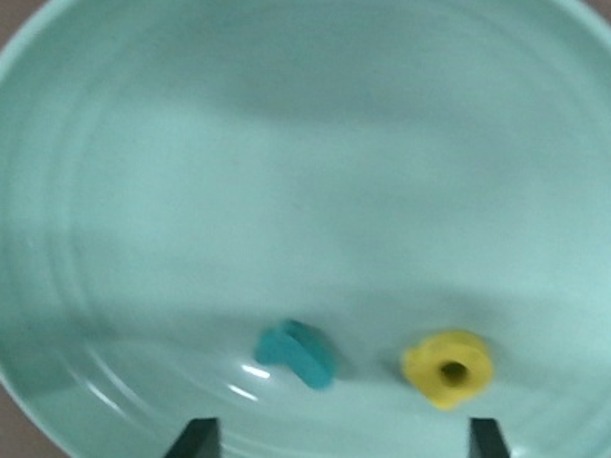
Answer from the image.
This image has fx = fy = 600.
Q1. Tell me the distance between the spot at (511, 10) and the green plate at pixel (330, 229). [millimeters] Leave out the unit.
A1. 78

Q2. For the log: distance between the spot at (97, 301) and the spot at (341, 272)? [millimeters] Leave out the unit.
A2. 75

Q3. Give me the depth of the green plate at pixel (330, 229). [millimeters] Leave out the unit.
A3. 175

